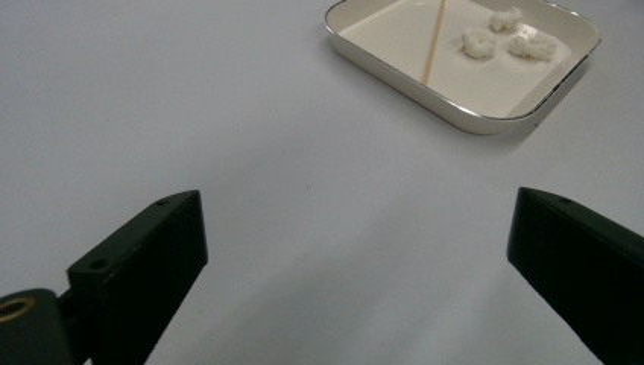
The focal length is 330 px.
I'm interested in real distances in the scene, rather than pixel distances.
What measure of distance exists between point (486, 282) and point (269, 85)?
0.164 metres

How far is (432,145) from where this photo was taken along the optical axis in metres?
0.185

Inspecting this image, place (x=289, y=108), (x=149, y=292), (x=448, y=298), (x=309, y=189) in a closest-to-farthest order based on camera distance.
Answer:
(x=149, y=292)
(x=448, y=298)
(x=309, y=189)
(x=289, y=108)

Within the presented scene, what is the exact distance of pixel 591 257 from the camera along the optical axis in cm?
6.7

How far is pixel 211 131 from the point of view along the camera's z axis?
187mm

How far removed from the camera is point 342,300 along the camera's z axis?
13.5cm

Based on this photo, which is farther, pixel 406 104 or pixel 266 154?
pixel 406 104

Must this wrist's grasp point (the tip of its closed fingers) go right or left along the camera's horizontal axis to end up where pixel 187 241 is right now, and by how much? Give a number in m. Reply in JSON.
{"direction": "left", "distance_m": 0.044}

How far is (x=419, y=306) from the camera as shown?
0.134 m

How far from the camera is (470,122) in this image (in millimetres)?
179

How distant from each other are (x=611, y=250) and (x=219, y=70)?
0.716 feet

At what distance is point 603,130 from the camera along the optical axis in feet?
0.641

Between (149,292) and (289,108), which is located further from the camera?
(289,108)

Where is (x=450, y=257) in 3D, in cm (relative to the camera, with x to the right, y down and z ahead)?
(5.7, 3.3, 14.7)

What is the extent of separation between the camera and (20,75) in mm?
212

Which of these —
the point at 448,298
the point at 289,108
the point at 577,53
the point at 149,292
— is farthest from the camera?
the point at 577,53

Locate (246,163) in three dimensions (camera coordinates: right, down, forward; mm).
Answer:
(-40, -10, 175)

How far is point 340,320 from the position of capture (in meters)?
0.131

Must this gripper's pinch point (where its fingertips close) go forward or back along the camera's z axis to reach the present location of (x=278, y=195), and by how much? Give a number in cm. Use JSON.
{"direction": "forward", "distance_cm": 5.0}

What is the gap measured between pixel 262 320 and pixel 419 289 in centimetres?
6.6

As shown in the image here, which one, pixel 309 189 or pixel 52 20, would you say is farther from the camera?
pixel 52 20

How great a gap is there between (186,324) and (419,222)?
110mm

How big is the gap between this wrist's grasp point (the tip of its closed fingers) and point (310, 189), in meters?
0.055

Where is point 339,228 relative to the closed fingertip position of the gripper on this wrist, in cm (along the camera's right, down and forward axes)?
(-0.2, 1.4, 4.0)

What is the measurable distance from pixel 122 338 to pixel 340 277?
3.63 inches

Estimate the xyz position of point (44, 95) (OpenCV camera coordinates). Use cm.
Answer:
(-17.1, -5.4, 20.2)

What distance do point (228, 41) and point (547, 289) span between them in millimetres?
239
